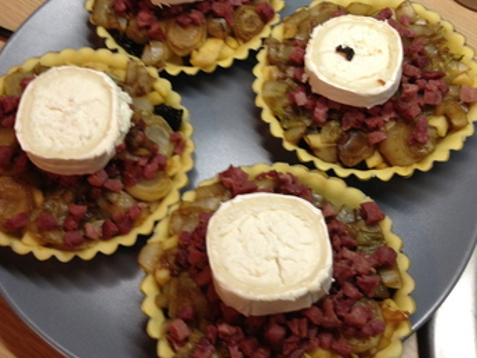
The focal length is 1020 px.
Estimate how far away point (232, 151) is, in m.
0.497
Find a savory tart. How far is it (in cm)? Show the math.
Position in the image: (282, 335)
Edge pixels: (141, 266), (407, 318)
Span in pixels = sqrt((407 - 141)^2 + (318 - 266)^2) = 271 px
Physical span: about 11.2 cm
Depth = focal length * physical span / span in pixels = 1020 * 11.2 / 271 = 42.2 cm
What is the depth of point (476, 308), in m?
0.453
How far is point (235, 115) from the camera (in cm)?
50.6
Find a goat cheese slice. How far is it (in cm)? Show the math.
Position in the image: (268, 253)
Edge pixels: (209, 221), (329, 285)
Span in pixels = sqrt((329 - 209)^2 + (285 - 221)^2) = 136 px
Physical span: about 5.6 cm
Depth = focal length * physical span / span in pixels = 1020 * 5.6 / 136 = 42.0 cm
